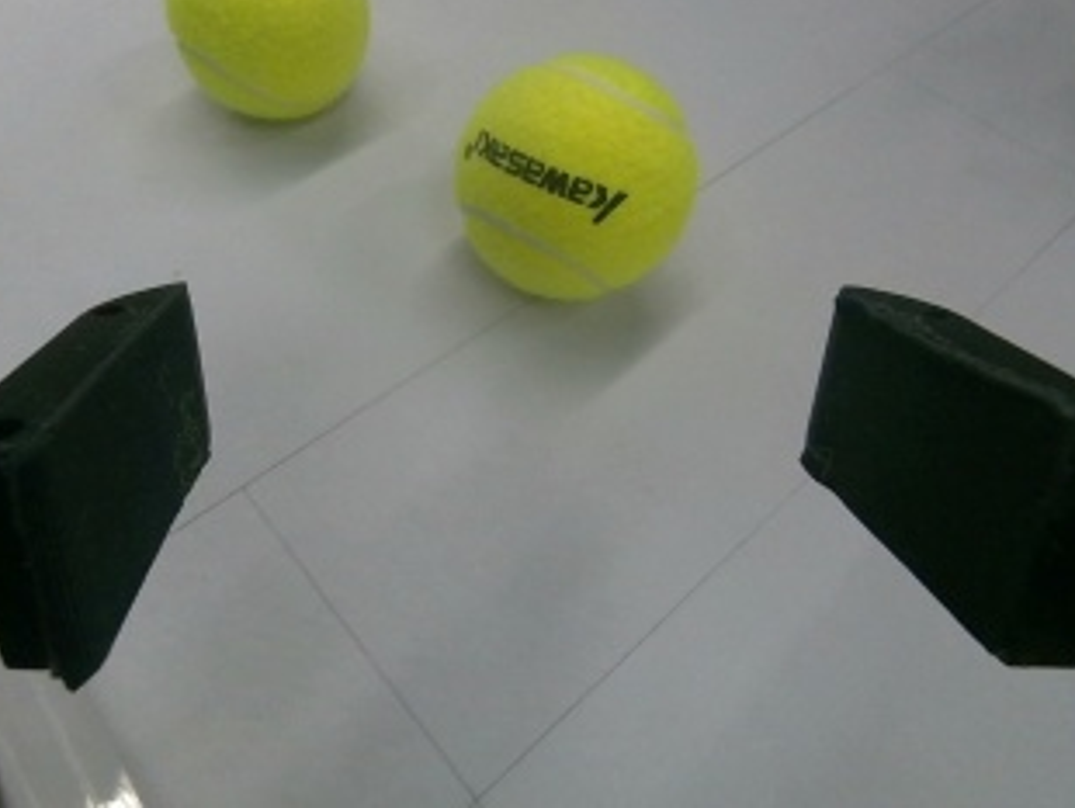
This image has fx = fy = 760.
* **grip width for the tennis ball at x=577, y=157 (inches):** 2.4
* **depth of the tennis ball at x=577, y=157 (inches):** 7.2
